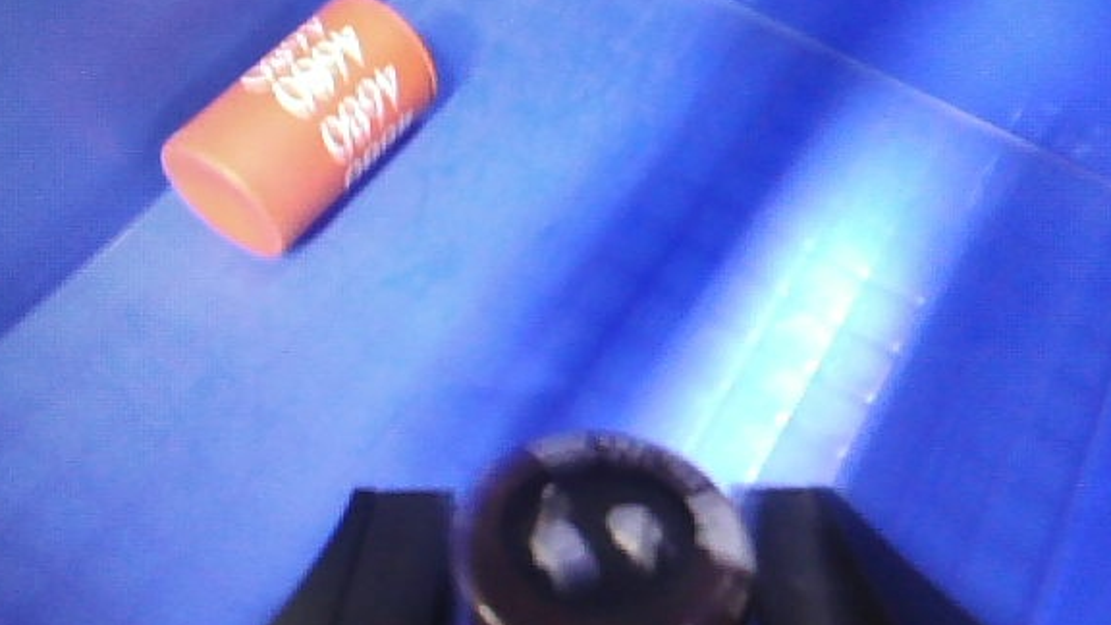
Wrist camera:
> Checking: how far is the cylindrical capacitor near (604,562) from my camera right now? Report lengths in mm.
92 millimetres
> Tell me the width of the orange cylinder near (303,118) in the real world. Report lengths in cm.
4.8 centimetres
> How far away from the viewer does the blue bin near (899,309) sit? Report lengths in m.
0.342 metres
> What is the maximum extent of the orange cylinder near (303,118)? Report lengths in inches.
3.7 inches
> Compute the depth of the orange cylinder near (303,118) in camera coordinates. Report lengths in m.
0.310 metres
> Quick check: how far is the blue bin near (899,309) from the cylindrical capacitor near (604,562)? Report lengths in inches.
10.7 inches
